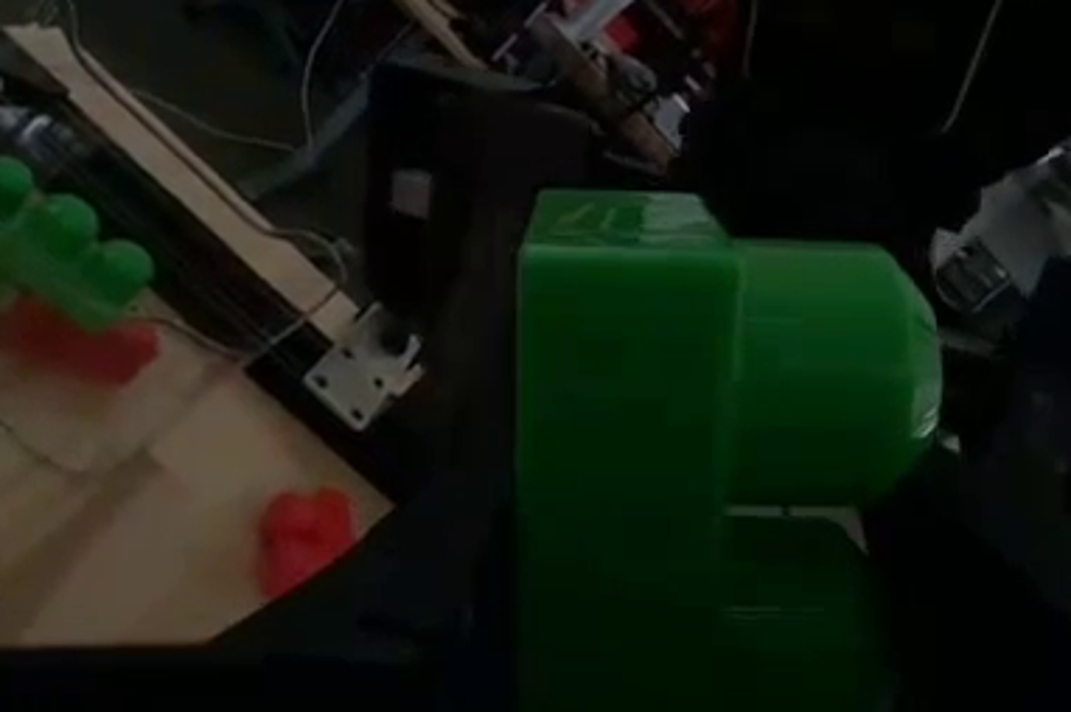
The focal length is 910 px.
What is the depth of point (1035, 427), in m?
0.15
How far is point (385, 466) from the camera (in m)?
0.59
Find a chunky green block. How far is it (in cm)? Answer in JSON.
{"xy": [724, 360], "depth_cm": 7.7}
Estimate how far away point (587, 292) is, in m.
0.08
